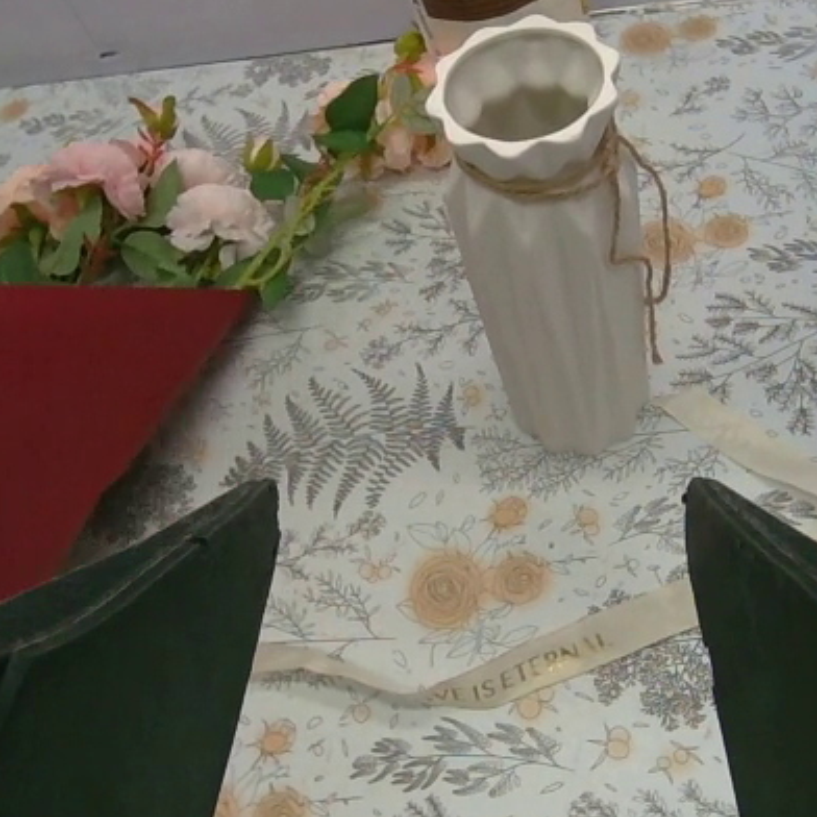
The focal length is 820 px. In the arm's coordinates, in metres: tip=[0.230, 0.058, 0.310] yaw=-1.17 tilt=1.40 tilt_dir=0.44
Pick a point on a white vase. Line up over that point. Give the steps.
White vase: pixel (524, 94)
Where the gripper would land: (600, 726)
Gap right in the picture ≈ -0.002 m
Gap up in the picture ≈ 0.205 m
Picture right, in the arm's axes = (cos(yaw), sin(yaw)) = (cos(-1.17), sin(-1.17)) = (0.390, -0.921)
Picture up, in the arm's axes = (-sin(yaw), cos(yaw)) = (0.921, 0.390)
Move = gap right · picture right + gap up · picture up = -0.002 · (0.390, -0.921) + 0.205 · (0.921, 0.390) = (0.188, 0.082) m
Goal = tip + move = (0.230, 0.058) + (0.188, 0.082) = (0.418, 0.140) m
Length of the move = √(0.188² + 0.082²) = 0.205 m
Already lined up (within 0.02 m)? 0.205 ≥ 0.02, so no
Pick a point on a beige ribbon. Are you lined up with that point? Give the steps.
Beige ribbon: pixel (640, 622)
Where the gripper would land: (600, 726)
Gap right in the picture ≈ 0.024 m
Gap up in the picture ≈ 0.051 m
Picture right, in the arm's axes = (cos(yaw), sin(yaw)) = (cos(-1.17), sin(-1.17)) = (0.390, -0.921)
Picture up, in the arm's axes = (-sin(yaw), cos(yaw)) = (0.921, 0.390)
Move = gap right · picture right + gap up · picture up = 0.024 · (0.390, -0.921) + 0.051 · (0.921, 0.390) = (0.056, -0.002) m
Goal = tip + move = (0.230, 0.058) + (0.056, -0.002) = (0.286, 0.056) m
Length of the move = √(0.056² + (-0.002)²) = 0.056 m
Lined up (within 0.02 m)? 0.056 ≥ 0.02, so no
